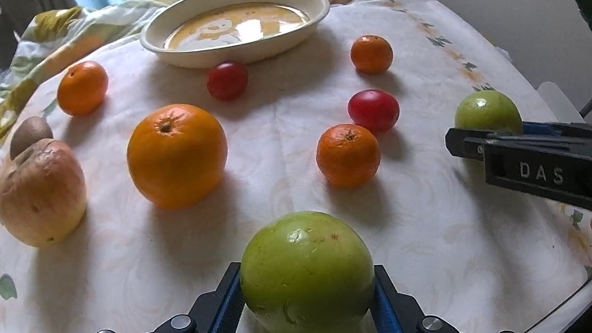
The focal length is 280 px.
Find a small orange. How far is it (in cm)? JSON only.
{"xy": [348, 150], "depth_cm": 13.9}
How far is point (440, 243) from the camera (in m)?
0.14
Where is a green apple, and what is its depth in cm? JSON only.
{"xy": [305, 269], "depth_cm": 8.4}
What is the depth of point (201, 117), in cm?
13.1
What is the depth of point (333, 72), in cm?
21.8
